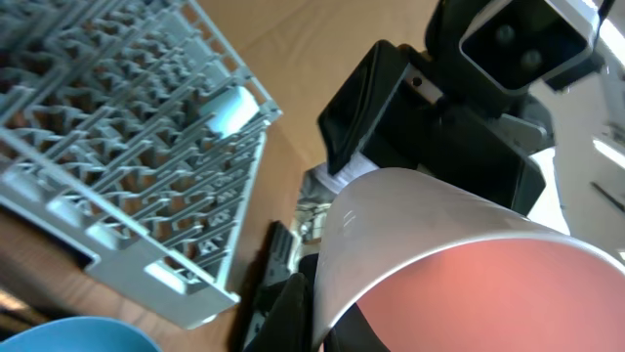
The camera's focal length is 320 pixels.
I need to know which of the spot at pixel 176,260 and the spot at pixel 477,144 is farther from the camera.
(1) the spot at pixel 176,260 (2) the spot at pixel 477,144
Answer: 1
I need to know which of the spot at pixel 532,183 and the spot at pixel 184,223 is farther from the camera.
(1) the spot at pixel 184,223 (2) the spot at pixel 532,183
Answer: 1
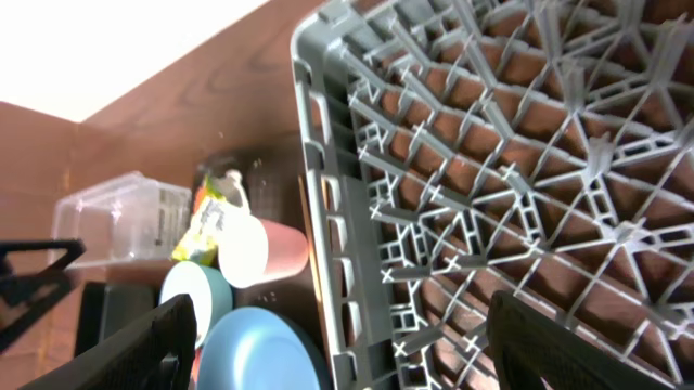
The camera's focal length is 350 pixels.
I need to know which of the spot at pixel 346,217 and the spot at pixel 267,356 is farther from the camera.
(1) the spot at pixel 267,356 (2) the spot at pixel 346,217
Answer: 1
I need to know which of the spot at pixel 72,252 and the spot at pixel 253,24 is farther from the camera.
(1) the spot at pixel 72,252 (2) the spot at pixel 253,24
Answer: 2
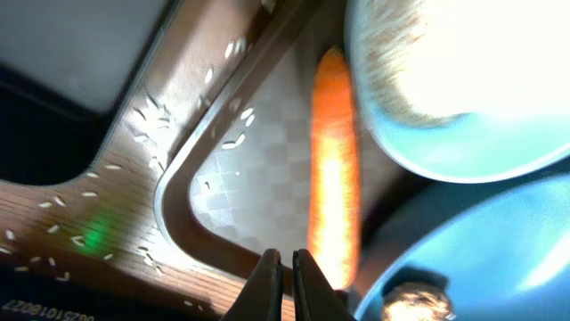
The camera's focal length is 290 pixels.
I need to know which of the spot at pixel 7,99 and the spot at pixel 106,253 is farther from the camera.
(1) the spot at pixel 106,253 (2) the spot at pixel 7,99
Answer: 1
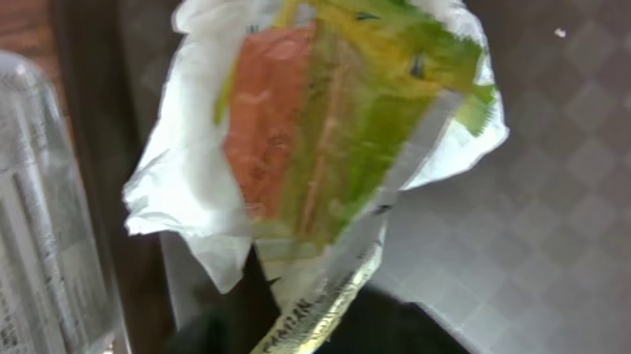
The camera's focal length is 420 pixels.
I need to know which of the spot at pixel 227,98 and the spot at pixel 18,109 is farther from the camera.
(1) the spot at pixel 227,98 (2) the spot at pixel 18,109
Answer: 2
